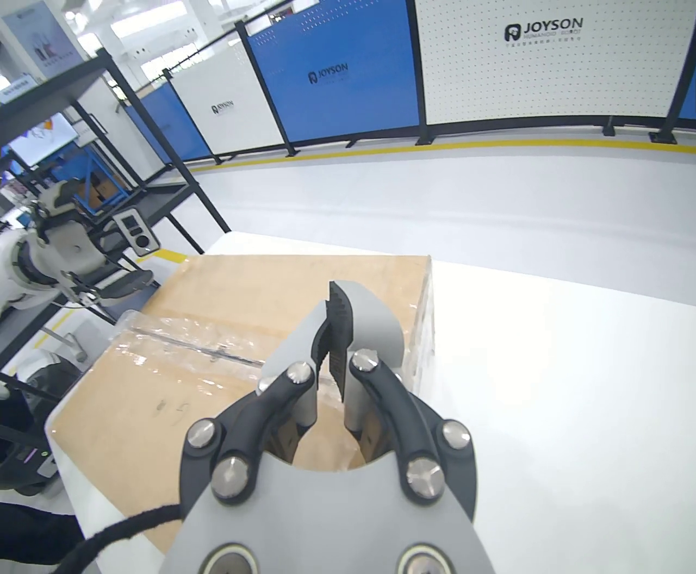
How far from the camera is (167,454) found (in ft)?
0.58

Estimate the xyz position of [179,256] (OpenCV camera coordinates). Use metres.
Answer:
(-1.290, -0.261, 2.092)

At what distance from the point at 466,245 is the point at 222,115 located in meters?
2.91

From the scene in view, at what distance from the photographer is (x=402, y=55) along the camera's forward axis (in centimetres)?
165.6

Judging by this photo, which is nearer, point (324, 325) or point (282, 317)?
point (324, 325)

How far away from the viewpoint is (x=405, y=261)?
8.53 inches

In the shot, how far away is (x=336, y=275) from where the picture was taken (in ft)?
0.75

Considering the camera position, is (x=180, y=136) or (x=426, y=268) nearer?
(x=426, y=268)

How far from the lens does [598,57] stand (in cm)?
119.8

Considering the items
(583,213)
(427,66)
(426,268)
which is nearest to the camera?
(426,268)

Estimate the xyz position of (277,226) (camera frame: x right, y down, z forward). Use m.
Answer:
(-0.454, -0.441, 1.892)

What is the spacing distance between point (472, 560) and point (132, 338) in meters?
0.33

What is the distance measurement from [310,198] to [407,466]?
2098 mm

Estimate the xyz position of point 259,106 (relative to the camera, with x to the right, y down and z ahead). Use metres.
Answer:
(-0.777, -1.768, 2.451)

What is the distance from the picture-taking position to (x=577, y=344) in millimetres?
275

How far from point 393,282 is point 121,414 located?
0.25 m

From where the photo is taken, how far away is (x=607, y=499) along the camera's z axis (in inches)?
7.63

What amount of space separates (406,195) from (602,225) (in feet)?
3.20

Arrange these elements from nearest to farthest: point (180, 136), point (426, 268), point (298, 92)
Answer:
point (426, 268) → point (298, 92) → point (180, 136)

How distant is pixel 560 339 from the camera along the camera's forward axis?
28.4 cm

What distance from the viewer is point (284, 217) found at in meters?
1.95

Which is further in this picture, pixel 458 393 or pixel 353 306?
pixel 458 393

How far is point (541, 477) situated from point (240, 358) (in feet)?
0.92
